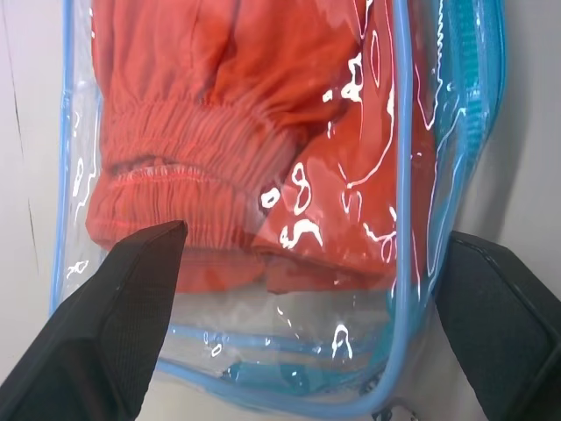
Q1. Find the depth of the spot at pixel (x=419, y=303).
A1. About 83 millimetres

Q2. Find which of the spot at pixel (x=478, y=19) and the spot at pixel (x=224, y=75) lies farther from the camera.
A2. The spot at pixel (x=224, y=75)

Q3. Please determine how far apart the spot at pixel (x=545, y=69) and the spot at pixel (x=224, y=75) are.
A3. About 99 millimetres

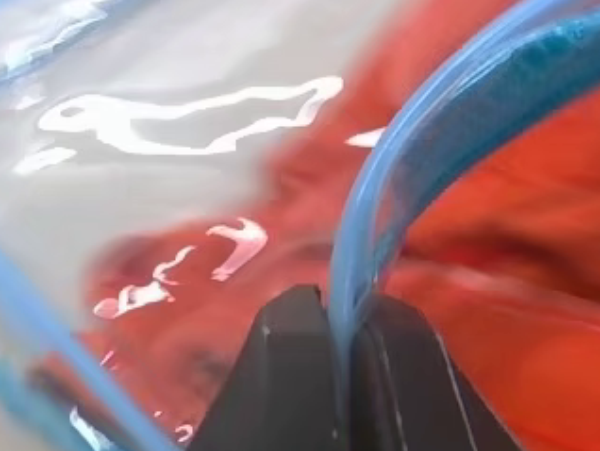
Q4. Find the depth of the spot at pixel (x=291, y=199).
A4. About 151 millimetres

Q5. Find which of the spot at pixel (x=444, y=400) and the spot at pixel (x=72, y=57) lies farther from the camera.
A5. The spot at pixel (x=72, y=57)

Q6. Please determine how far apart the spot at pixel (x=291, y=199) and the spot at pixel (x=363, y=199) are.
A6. About 66 millimetres

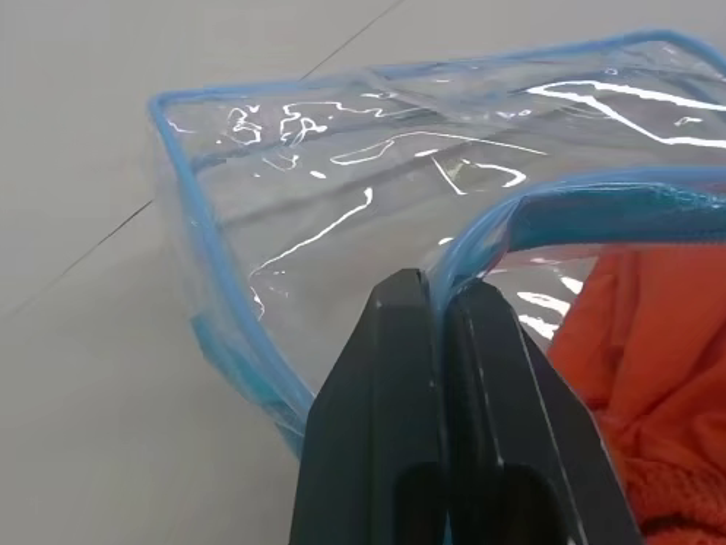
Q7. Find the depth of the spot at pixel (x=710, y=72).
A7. About 270 millimetres

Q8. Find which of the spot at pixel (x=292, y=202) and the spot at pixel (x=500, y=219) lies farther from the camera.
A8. The spot at pixel (x=292, y=202)

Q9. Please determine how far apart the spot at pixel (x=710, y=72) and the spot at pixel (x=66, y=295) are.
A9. About 307 millimetres

